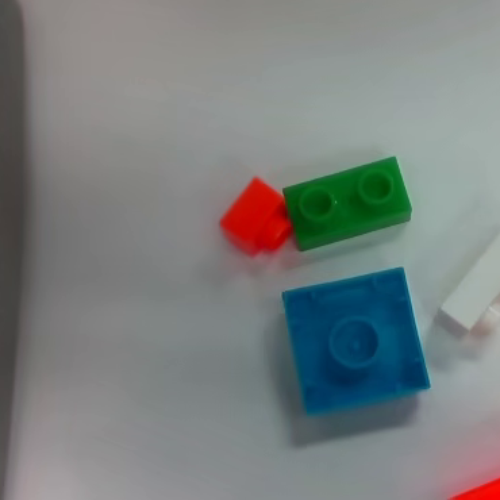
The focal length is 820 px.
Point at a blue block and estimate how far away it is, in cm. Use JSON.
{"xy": [354, 337], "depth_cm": 21.0}
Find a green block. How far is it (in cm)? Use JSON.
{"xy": [364, 199], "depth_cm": 21.4}
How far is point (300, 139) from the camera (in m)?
0.230
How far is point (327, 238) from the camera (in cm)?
21.8
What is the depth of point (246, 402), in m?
0.217
